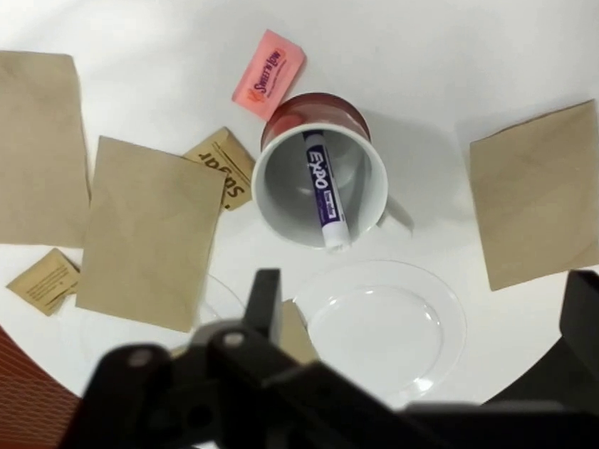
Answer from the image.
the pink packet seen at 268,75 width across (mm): 35
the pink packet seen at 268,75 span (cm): 6.1
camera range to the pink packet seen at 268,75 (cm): 39.7
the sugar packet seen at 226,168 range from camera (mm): 434
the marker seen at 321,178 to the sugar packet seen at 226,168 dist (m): 0.101
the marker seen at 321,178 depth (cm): 37.3
